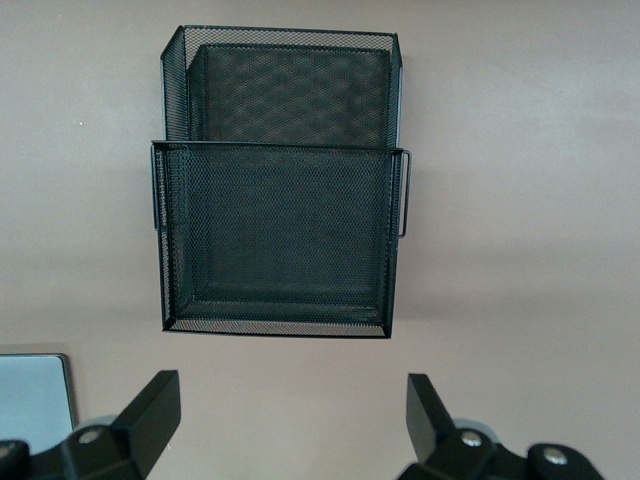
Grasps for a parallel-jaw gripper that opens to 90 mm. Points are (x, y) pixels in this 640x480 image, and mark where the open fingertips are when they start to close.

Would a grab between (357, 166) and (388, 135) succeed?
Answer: Yes

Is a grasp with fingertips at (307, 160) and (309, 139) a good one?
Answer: Yes

